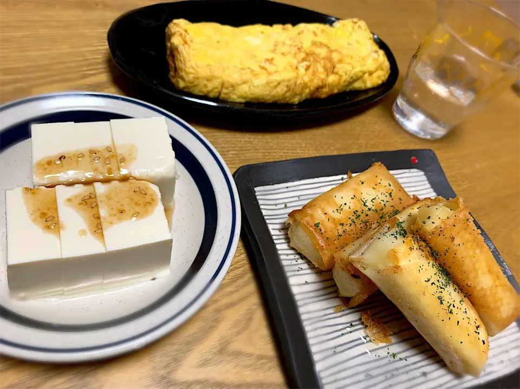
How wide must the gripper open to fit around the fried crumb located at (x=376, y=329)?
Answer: 0.011 m.
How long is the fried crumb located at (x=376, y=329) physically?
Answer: 0.020 m.
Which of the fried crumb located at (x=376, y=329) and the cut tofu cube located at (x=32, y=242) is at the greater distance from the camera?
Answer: The fried crumb.
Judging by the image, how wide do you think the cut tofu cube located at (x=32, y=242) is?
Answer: 0.023 m.
